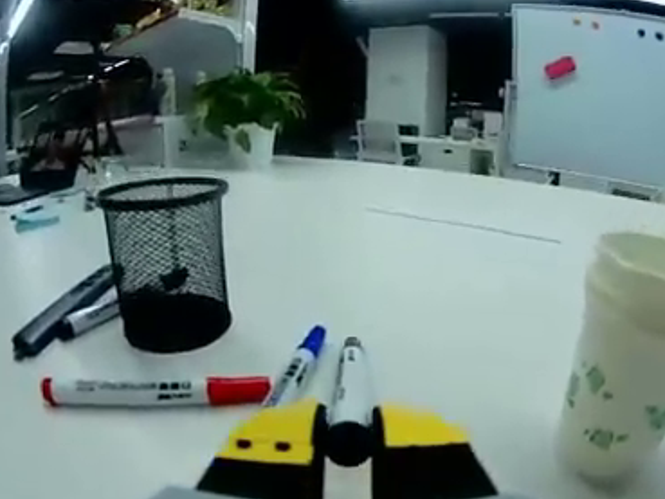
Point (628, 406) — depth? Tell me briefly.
101 mm or so.
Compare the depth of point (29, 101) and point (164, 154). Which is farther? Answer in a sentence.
Point (29, 101) is the more distant one.
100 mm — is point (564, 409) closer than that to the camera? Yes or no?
No
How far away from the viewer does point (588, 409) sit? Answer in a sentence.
I'd say 117 mm.
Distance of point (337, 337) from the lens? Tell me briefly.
Somewhere near 250 mm.
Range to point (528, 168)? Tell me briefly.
Maybe 1161 mm.
